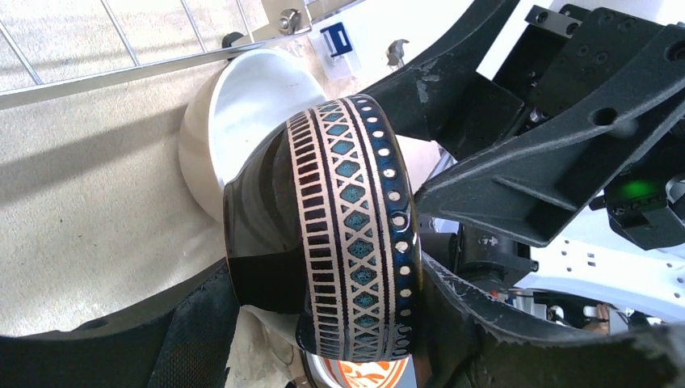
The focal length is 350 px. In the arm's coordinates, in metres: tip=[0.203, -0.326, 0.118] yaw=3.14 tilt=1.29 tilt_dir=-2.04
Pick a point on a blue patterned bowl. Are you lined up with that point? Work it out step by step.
Blue patterned bowl: at (321, 228)
Where the gripper would land, going straight down: (178, 258)
Error right in the picture ≈ -0.042 m (measured parallel to the ground, though from here the point appears right of the landing spot)
Error up in the picture ≈ 0.006 m
Picture right, in the arm's axes = (cos(yaw), sin(yaw)) = (cos(3.14), sin(3.14)) = (-1.000, 0.002)
Picture up, in the arm's axes = (-sin(yaw), cos(yaw)) = (-0.002, -1.000)
Move = error right × picture right + error up × picture up = -0.042 × (-1.000, 0.002) + 0.006 × (-0.002, -1.000) = (0.042, -0.006) m
Goal = tip + move = (0.203, -0.326) + (0.042, -0.006) = (0.245, -0.332) m
Length of the move = √(0.042² + (-0.006)²) = 0.042 m
Lined up (within 0.02 m)? 0.042 ≥ 0.02, so no
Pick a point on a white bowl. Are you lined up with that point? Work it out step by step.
White bowl: at (265, 88)
Where the gripper would land, going straight down: (178, 258)
Error right in the picture ≈ 0.026 m
Error up in the picture ≈ 0.111 m
Picture right, in the arm's axes = (cos(yaw), sin(yaw)) = (cos(3.14), sin(3.14)) = (-1.000, 0.002)
Picture up, in the arm's axes = (-sin(yaw), cos(yaw)) = (-0.002, -1.000)
Move = error right × picture right + error up × picture up = 0.026 × (-1.000, 0.002) + 0.111 × (-0.002, -1.000) = (-0.026, -0.111) m
Goal = tip + move = (0.203, -0.326) + (-0.026, -0.111) = (0.177, -0.437) m
Length of the move = √((-0.026)² + (-0.111)²) = 0.114 m
Lined up (within 0.02 m)? 0.114 ≥ 0.02, so no
